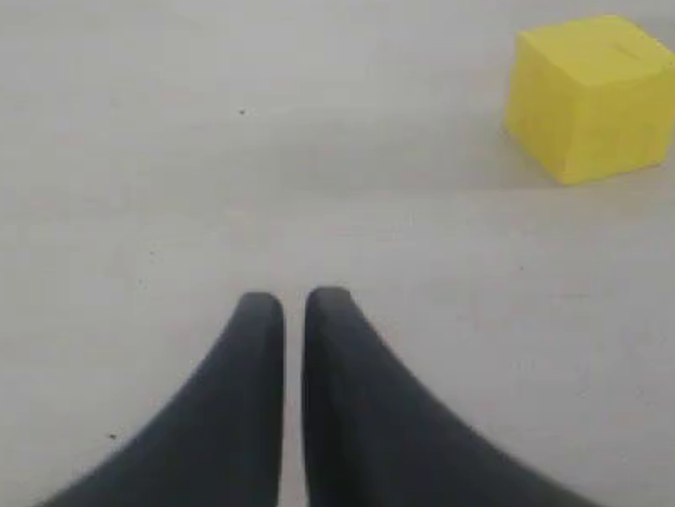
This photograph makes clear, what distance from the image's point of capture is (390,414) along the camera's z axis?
82mm

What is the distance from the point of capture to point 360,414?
82 mm

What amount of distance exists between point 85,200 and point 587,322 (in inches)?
9.49

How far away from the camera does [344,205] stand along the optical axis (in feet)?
1.315

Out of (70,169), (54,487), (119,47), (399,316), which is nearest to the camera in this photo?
(54,487)

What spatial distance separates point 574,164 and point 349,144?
0.116 m

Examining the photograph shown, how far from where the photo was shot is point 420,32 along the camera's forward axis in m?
0.546

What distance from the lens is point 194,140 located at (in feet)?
1.462

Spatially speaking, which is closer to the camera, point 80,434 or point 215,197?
point 80,434

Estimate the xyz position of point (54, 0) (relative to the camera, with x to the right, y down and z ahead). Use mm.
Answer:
(-213, -189, 594)

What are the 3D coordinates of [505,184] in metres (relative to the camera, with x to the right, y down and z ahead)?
(0.084, -0.035, 0.412)

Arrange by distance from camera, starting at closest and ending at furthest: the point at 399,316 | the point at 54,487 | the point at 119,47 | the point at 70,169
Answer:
the point at 54,487 < the point at 399,316 < the point at 70,169 < the point at 119,47

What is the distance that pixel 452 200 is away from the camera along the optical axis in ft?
1.324

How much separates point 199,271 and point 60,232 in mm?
75

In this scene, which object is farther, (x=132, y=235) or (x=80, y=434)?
(x=132, y=235)

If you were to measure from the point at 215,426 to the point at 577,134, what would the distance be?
342 millimetres

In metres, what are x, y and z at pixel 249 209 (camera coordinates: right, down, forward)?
(-0.043, -0.021, 0.399)

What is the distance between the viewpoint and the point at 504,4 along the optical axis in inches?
22.69

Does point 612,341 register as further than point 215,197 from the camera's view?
No

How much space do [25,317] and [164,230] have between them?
75 mm

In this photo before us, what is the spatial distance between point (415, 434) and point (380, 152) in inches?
14.34

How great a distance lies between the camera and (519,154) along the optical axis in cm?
43.2

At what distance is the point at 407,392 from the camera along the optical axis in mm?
88
